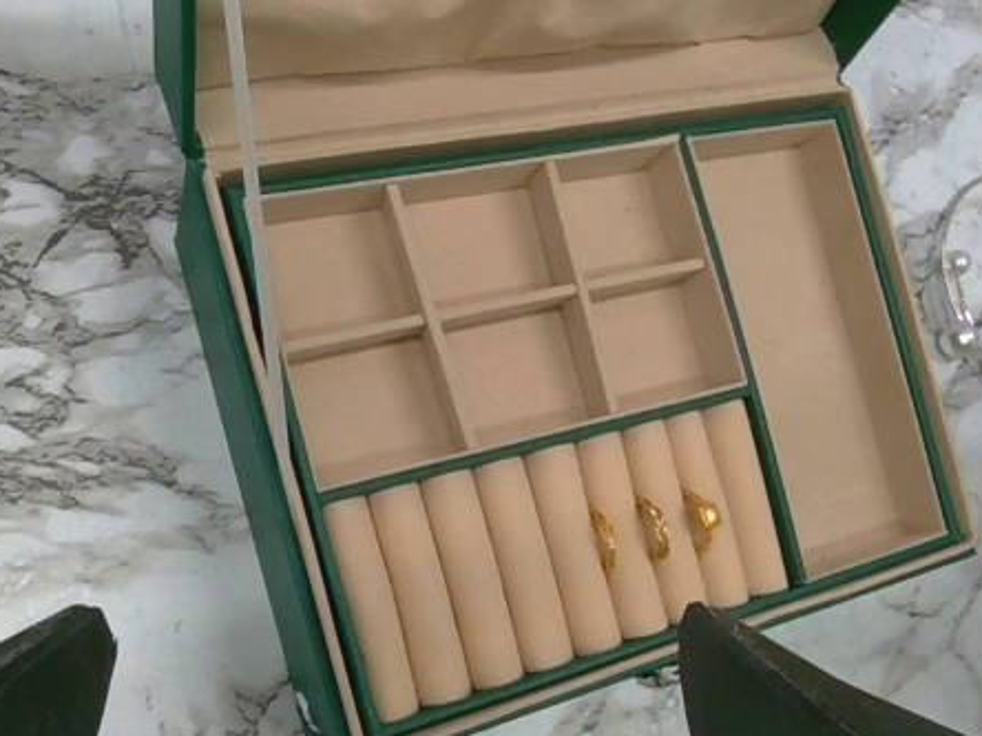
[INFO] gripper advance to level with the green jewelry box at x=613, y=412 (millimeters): 127
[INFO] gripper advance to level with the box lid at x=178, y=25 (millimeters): 150
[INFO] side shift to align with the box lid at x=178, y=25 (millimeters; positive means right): -53
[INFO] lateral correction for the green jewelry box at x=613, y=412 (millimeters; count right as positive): 62
